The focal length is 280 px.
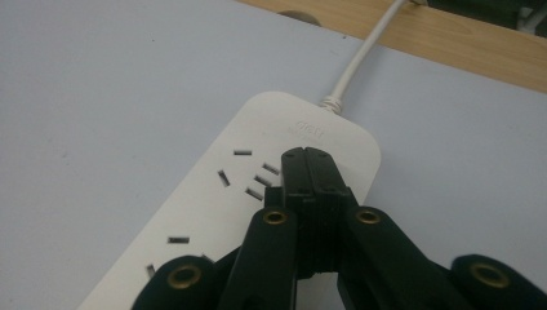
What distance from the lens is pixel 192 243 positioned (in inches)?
3.92

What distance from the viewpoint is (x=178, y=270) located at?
0.192ft

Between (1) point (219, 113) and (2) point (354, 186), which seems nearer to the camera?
(2) point (354, 186)

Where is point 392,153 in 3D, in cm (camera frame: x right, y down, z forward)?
(6.8, -0.1, 15.8)

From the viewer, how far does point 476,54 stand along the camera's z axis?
230 millimetres

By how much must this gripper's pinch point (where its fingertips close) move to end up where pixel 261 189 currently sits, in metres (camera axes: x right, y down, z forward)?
(-0.013, 0.007, -0.004)

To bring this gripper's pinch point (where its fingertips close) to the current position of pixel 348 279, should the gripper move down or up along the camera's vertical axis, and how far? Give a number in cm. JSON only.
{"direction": "down", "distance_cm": 2.5}

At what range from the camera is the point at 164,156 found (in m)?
0.152

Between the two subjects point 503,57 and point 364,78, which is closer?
point 364,78

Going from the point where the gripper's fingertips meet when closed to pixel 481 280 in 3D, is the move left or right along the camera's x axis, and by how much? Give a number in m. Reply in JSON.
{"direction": "right", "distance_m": 0.031}

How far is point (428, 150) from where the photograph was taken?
6.31 inches

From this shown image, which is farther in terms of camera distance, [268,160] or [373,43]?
[373,43]

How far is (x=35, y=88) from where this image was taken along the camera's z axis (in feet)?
0.569

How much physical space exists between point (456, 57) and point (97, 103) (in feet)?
0.875

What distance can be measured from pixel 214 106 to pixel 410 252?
13.8 centimetres

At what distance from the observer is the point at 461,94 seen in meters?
0.181

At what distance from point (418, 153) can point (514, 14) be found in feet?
5.740

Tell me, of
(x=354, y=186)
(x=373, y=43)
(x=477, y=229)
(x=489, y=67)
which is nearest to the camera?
(x=354, y=186)

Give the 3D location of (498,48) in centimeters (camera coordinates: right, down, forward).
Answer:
(19.0, -9.0, 23.5)

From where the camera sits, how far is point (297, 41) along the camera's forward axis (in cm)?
20.0

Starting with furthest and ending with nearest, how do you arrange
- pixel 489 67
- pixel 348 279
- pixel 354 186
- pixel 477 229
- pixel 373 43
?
pixel 489 67 → pixel 373 43 → pixel 477 229 → pixel 354 186 → pixel 348 279

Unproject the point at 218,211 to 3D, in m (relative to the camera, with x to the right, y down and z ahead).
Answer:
(-0.020, 0.021, 0.106)

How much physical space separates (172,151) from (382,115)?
125 mm

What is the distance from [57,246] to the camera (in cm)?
12.8

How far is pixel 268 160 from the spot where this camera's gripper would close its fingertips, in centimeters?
1.2

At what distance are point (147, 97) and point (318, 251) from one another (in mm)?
145

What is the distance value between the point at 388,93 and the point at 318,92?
0.150 feet
